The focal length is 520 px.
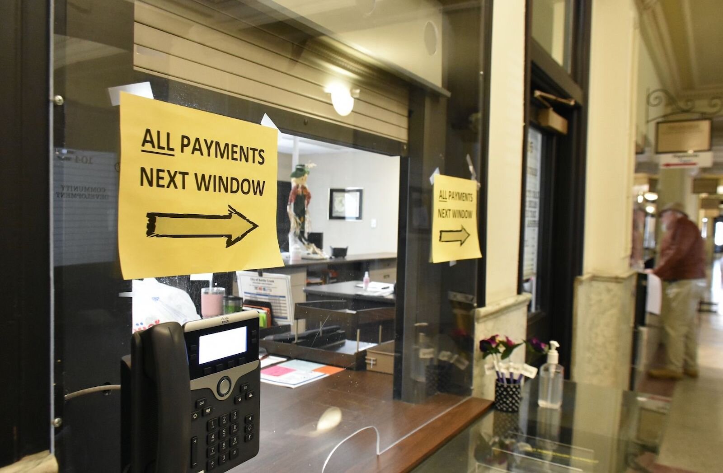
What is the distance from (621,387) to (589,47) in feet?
7.42

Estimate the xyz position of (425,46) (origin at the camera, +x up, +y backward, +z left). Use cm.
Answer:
(52, -141, -17)

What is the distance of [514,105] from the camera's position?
1.86 m

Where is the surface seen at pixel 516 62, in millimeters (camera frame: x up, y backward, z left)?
(623, -1849, -554)

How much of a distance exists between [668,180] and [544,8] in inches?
247

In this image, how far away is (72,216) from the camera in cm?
58

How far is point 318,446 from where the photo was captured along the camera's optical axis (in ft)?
3.17

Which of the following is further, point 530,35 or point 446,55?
point 530,35

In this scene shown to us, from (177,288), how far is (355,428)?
57cm

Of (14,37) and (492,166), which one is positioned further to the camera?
(492,166)

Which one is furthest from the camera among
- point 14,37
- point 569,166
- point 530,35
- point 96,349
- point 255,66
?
point 569,166

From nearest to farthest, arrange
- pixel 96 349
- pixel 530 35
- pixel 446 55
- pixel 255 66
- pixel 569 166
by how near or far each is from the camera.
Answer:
pixel 96 349 → pixel 255 66 → pixel 446 55 → pixel 530 35 → pixel 569 166

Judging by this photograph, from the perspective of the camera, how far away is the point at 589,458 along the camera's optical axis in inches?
49.8

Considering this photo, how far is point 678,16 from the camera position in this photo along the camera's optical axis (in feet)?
15.5

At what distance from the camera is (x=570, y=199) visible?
307 cm

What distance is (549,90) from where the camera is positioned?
264cm

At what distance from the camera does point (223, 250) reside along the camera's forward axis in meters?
0.71

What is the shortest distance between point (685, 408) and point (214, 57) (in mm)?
4766

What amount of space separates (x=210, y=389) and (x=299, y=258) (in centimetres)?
32

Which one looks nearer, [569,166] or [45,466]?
[45,466]

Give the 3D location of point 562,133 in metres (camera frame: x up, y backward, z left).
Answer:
(0.59, -2.95, -1.15)

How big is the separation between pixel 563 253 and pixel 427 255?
1.94 m

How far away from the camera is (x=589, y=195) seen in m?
3.33
